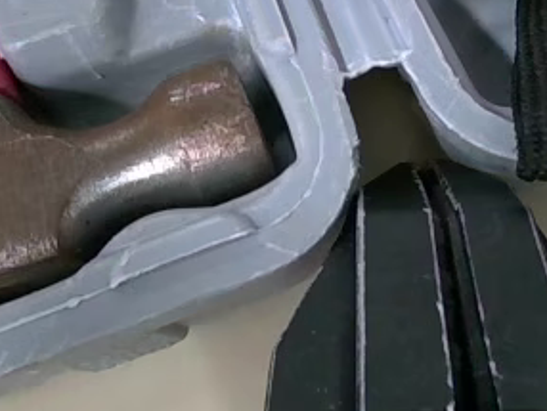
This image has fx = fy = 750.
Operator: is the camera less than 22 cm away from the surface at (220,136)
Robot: Yes.
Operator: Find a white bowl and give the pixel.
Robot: Not in view.
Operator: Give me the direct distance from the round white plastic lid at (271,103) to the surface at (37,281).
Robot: Not visible.
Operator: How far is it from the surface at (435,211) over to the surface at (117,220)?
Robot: 3.8 cm.
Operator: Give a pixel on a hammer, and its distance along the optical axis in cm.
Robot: (8,188), 9.5 cm
